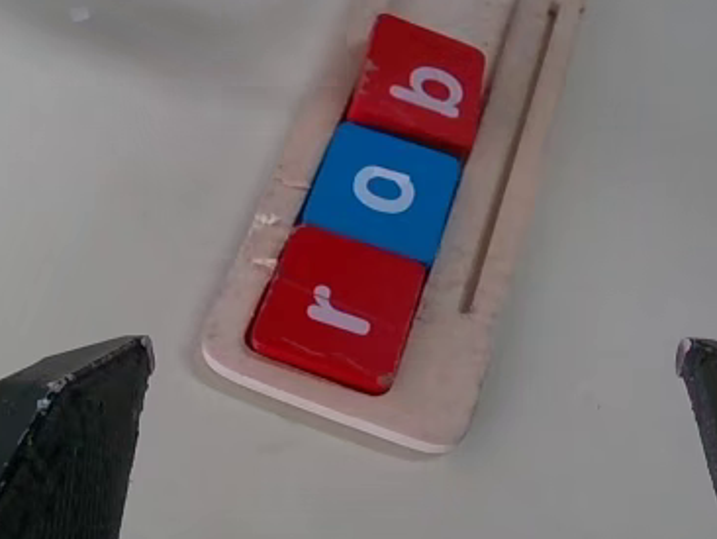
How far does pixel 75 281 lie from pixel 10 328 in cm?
1.6

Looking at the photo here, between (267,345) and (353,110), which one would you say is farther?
(353,110)

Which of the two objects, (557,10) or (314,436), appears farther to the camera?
(557,10)

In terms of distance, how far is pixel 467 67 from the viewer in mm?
192

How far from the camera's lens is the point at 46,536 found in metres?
0.068

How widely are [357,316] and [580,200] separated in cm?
6.9

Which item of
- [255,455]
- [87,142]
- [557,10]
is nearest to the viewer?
[255,455]

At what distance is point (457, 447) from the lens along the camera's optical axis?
0.156 meters

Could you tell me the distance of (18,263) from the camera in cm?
16.1

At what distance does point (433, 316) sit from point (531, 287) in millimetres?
27

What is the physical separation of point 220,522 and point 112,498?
5.9 cm

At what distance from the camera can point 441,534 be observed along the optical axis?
0.483 feet

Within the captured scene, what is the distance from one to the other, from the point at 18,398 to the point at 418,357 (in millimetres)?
97

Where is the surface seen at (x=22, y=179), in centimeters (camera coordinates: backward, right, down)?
(-17.1, -7.4, -2.0)

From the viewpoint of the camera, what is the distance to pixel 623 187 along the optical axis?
0.194 metres

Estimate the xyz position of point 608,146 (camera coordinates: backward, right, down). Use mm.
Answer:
(-200, 63, -31)

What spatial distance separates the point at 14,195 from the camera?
0.555 feet

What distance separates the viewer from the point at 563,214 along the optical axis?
18.7 cm

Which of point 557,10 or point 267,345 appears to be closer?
point 267,345

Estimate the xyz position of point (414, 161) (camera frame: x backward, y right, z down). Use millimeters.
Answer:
(-177, 13, -24)

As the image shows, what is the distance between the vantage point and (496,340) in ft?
0.553

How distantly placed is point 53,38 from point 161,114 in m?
0.034

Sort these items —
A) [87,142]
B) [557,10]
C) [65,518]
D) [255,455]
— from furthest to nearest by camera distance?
[557,10]
[87,142]
[255,455]
[65,518]
